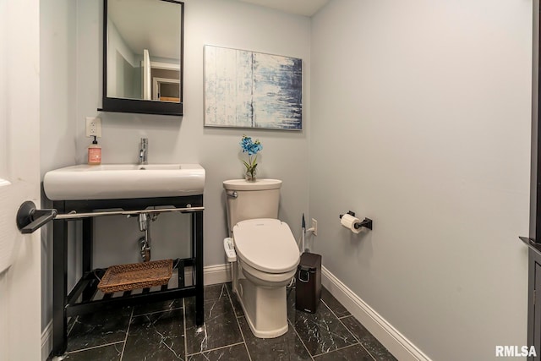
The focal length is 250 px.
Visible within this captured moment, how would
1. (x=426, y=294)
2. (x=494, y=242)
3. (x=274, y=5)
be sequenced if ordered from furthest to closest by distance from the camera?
(x=274, y=5)
(x=426, y=294)
(x=494, y=242)

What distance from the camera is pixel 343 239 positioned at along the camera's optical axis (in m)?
1.67

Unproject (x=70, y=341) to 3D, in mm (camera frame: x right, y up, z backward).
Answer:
(-1037, -838, -1295)

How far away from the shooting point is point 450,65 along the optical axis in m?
0.98

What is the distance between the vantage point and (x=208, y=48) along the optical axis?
5.79 feet

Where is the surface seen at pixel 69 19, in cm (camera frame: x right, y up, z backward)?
(-114, 91, -142)

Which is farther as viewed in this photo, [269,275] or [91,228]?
[91,228]

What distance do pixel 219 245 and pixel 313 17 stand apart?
1.94 m

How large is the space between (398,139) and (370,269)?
2.41 feet

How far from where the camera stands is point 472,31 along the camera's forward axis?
0.90 m

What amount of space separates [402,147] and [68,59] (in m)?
1.88

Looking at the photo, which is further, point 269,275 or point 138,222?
point 138,222

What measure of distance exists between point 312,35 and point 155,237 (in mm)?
1954

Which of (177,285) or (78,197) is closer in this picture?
(78,197)

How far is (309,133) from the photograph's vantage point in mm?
2055

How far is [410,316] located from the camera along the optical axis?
3.84 feet

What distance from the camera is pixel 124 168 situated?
5.03 ft

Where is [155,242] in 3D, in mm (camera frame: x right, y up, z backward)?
(-809, -433, -1750)

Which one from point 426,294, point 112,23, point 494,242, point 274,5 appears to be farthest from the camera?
point 274,5

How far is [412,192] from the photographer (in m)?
1.16

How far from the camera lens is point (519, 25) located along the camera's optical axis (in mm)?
776

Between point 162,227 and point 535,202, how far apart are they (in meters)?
1.87

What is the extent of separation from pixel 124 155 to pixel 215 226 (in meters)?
0.78
